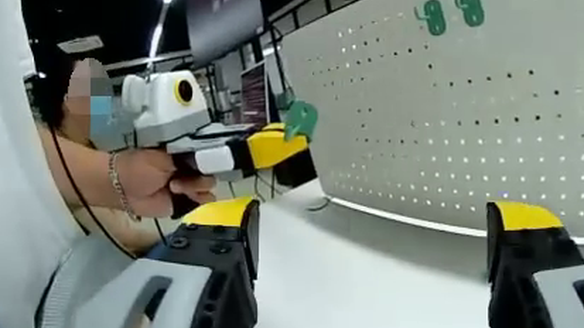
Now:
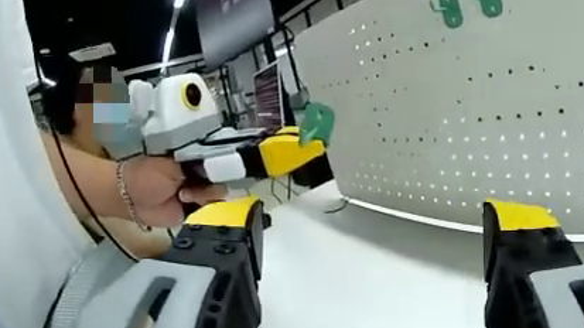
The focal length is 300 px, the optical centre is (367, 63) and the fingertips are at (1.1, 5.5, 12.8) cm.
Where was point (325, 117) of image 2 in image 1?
[309, 115]
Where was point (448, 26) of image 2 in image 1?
[432, 33]
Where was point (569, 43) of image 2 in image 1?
[547, 52]
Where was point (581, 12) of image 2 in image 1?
[562, 23]
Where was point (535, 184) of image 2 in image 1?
[511, 186]
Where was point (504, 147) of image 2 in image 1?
[481, 151]
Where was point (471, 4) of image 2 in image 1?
[454, 14]
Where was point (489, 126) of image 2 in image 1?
[468, 130]
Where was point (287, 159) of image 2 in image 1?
[273, 153]
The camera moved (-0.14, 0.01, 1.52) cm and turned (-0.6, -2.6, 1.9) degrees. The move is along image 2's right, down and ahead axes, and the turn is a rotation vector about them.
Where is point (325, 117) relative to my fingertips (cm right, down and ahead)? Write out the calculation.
Same point in image 1: (309, 115)
Lens distortion: small
Corrected for the turn = (309, 115) rotated by (0.6, 2.6, -1.9) degrees = (325, 113)
Disparity in y = 113 - 117 = -4 px, too small to triangulate
Depth by eye ≈ 22.5 cm
Right of the camera ≈ -3.2 cm
Down from the camera ≈ 4.2 cm
Offset = (right, down, depth) - fingertips = (-3.2, 4.2, 22.5) - (1.1, 5.5, 12.8) = (-4.3, -1.3, 9.7) cm
If I closed now, would that point be between the fingertips? no
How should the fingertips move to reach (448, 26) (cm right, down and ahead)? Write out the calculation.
Same point in image 1: (432, 33)
Lens distortion: small
Corrected for the turn = (432, 33) rotated by (0.6, 2.6, -1.9) degrees = (445, 27)
Disparity in x = 445 - 448 = -3 px, too small to triangulate
Depth by eye ≈ 34.8 cm
Right of the camera ≈ 9.7 cm
Down from the camera ≈ -4.5 cm
Offset = (right, down, depth) - fingertips = (9.7, -4.5, 34.8) - (1.1, 5.5, 12.8) = (8.6, -10.0, 22.0) cm
If I closed now, would that point be between the fingertips? no
